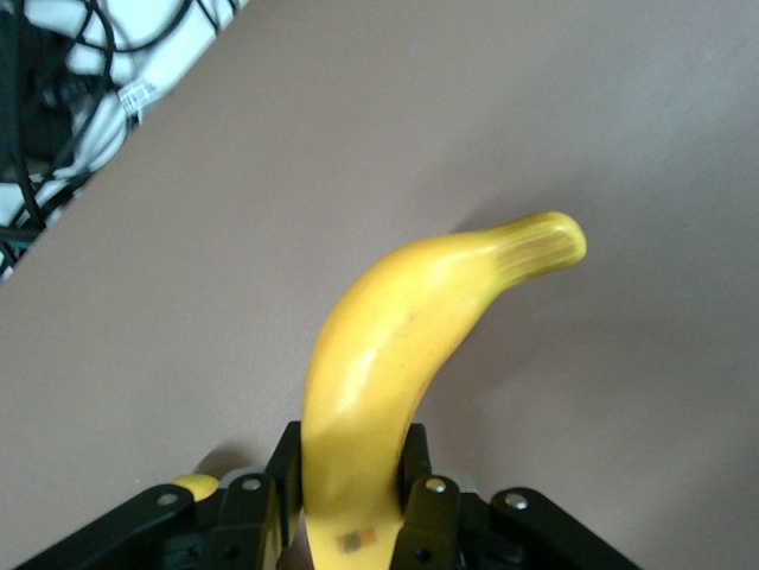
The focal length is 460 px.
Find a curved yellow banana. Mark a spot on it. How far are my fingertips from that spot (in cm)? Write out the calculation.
Where the fingertips would meet: at (354, 464), depth ≈ 16.4 cm
Curved yellow banana: at (401, 320), depth ≈ 12.8 cm
Ahead = object depth − fingertip depth = 12.8 − 16.4 = -3.6 cm
Right of the fingertips ≈ 1.5 cm
Down from the fingertips ≈ -5.4 cm
Distance = √(ahead² + right² + down²) = √((-3.6)² + 1.5² + (-5.4)²) = 6.7 cm
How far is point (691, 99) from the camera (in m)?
0.201
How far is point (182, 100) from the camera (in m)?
0.254
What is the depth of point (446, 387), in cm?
22.4
